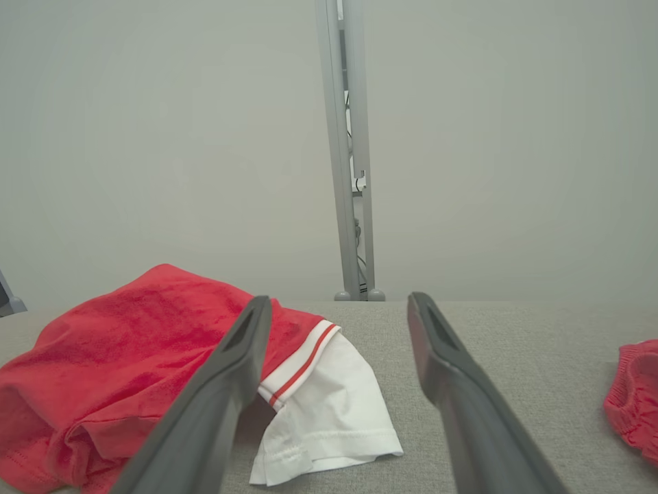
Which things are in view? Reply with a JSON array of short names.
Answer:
["red and white fabric", "red fabric at the right edge", "grey surface", "pale wall panels", "grey metal upright", "gripper fingers"]
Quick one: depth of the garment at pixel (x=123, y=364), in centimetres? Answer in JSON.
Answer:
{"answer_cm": 24.6}
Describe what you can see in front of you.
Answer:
My two gripper fingers reach out over a flat grey surface with crumpled cloth on it. On the left is a large red piece with a white section and a red-striped band, and another bit of red fabric is at the right edge. Behind them are plain pale panels with an upright grey metal frame between them.
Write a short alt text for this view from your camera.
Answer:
A robot gripper above a grey surface with crumpled red and white fabric on it.
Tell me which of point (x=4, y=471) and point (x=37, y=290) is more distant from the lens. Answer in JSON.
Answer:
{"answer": "point (x=37, y=290)"}
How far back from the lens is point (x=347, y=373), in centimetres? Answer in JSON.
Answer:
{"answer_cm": 25.9}
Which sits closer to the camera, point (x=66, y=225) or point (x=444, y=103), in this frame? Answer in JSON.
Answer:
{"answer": "point (x=444, y=103)"}
